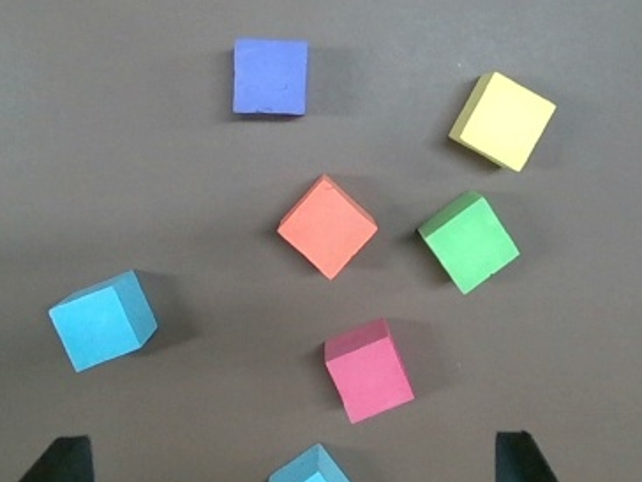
Q: Sweeping the orange cube located at [327, 226] farther from the green block located at [468, 239]: fingers go on which side of the orange cube located at [327, 226], right or left, in the camera view?
A: Right.
Q: If the wrist rolled 180 degrees so the camera is upside down, would the yellow cube located at [503, 119] show up to the left or right of the orange cube located at [327, 226]?
A: Left.
Q: If the green block located at [468, 239] were dragged vertically to the bottom of the photo, would the bottom-left quarter contain it?
A: No.
Q: If the robot must leave behind whichever item appears nearer the bottom of the photo, which of the yellow cube located at [503, 119] or the green block located at [468, 239] does it take?
A: The yellow cube.
Q: Which side edge, left or right, would the yellow cube located at [503, 119] leave the frame through if it took the longest horizontal path out?
A: Left.
